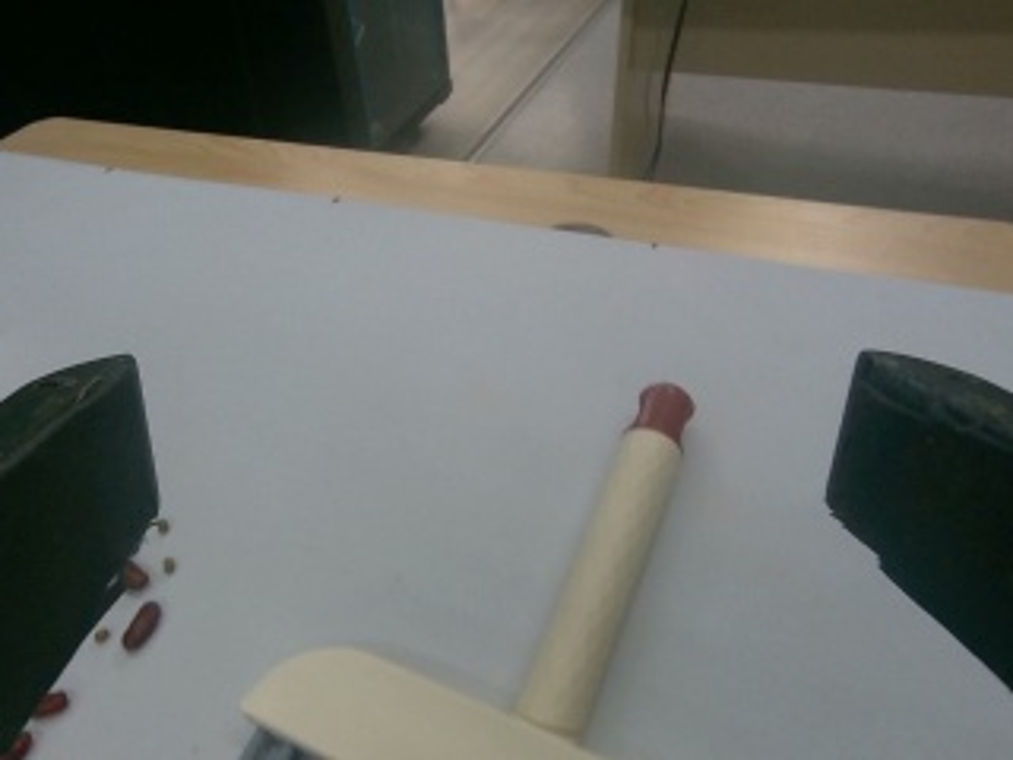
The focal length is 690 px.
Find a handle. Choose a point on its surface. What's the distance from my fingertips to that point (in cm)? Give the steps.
Where the fingertips would meet: at (496, 419), depth ≈ 11.2 cm
Handle: at (609, 574), depth ≈ 22.2 cm
Ahead = object depth - fingertip depth = 22.2 - 11.2 = 11.0 cm
Right of the fingertips ≈ 4.5 cm
Down from the fingertips ≈ 5.6 cm
Straight-line distance = √(ahead² + right² + down²) = √(11.0² + 4.5² + 5.6²) = 13.1 cm
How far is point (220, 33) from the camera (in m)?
1.341
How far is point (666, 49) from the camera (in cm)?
135.7
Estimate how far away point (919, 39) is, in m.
1.153
